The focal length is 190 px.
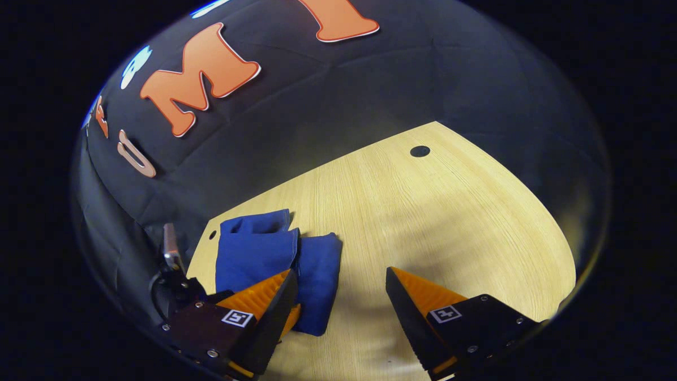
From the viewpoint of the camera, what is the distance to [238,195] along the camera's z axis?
667mm

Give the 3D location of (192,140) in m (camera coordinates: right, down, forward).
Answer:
(-0.470, -0.187, 0.421)

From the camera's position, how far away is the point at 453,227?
25.1 cm

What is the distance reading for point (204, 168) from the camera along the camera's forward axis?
52.4 cm

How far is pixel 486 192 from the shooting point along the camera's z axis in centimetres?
25.6

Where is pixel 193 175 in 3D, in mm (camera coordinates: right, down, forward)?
(-557, -69, 534)

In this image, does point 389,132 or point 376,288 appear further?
point 389,132

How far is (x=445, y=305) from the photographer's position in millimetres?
73

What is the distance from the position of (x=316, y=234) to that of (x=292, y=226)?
0.092m

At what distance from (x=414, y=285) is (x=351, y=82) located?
1.611ft

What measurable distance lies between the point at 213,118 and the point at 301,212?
41.0cm

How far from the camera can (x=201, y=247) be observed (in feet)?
1.958

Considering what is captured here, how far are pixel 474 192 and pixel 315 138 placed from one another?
0.452 m

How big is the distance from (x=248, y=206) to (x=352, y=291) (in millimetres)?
566

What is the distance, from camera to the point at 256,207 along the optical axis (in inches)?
24.11

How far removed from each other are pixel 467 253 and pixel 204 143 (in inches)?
28.45

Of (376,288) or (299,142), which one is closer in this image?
(376,288)

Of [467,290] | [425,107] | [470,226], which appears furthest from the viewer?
[425,107]

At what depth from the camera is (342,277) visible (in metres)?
0.278

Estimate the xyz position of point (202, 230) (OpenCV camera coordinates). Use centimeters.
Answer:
(-78.2, 25.7, 80.2)

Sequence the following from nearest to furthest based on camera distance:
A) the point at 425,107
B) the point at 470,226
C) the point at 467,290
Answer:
the point at 467,290
the point at 470,226
the point at 425,107

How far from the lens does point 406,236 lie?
0.931ft
